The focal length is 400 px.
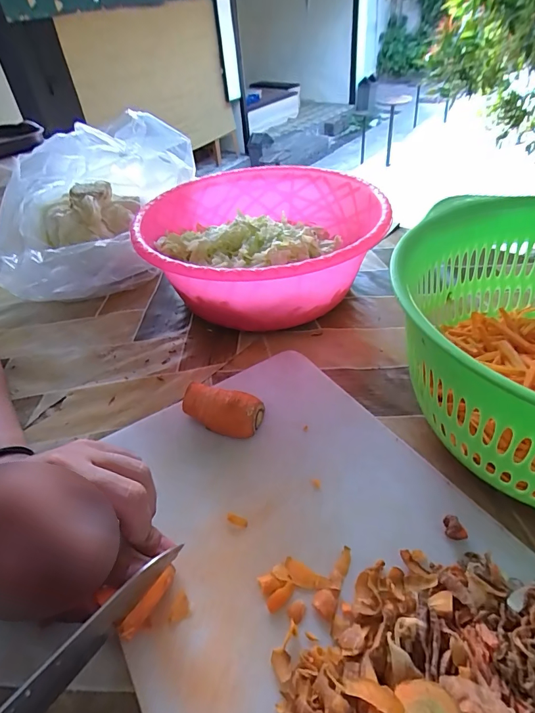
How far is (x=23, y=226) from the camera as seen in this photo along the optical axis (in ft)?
1.54

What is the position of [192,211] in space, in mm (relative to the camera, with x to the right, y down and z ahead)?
(-86, -166, 463)

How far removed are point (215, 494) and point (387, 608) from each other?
11.5cm

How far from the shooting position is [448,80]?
1448 millimetres

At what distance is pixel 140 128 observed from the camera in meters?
0.46

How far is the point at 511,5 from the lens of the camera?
1178mm

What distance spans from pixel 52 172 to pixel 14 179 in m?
0.07

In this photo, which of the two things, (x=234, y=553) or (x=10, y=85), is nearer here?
(x=234, y=553)

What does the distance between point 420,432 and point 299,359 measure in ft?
0.37

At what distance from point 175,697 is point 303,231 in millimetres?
367

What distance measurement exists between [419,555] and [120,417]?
0.23 m

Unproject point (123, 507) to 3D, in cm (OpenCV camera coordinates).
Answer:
(-7.2, 7.6, 20.2)

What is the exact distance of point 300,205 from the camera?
1.576 feet

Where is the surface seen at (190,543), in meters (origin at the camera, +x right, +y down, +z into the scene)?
(-0.044, 0.108, 0.232)

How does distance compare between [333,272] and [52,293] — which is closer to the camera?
[333,272]

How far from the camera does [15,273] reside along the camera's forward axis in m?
0.40

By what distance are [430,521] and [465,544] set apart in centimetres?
2.0

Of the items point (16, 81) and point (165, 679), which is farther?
point (16, 81)

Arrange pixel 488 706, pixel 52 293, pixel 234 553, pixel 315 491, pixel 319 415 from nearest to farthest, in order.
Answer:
1. pixel 488 706
2. pixel 234 553
3. pixel 315 491
4. pixel 319 415
5. pixel 52 293

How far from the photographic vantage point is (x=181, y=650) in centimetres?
19.6

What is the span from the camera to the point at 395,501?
24.1cm

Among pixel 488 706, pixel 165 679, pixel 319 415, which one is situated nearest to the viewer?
pixel 488 706

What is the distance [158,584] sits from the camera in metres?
0.21
